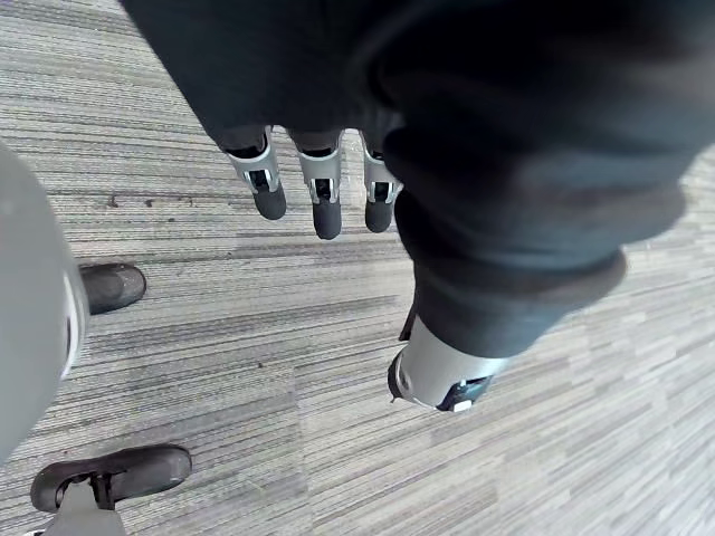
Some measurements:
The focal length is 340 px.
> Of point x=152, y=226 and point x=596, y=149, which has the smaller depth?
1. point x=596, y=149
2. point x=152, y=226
1. point x=596, y=149
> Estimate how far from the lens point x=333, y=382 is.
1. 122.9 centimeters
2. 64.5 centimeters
2. 64.5 centimeters
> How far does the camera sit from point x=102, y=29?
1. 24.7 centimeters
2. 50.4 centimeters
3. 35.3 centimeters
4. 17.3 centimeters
2. 50.4 centimeters
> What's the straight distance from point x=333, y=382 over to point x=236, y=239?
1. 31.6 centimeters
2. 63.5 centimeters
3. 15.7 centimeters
1. 31.6 centimeters
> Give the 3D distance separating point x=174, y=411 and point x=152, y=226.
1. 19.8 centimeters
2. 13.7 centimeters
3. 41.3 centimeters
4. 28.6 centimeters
4. 28.6 centimeters
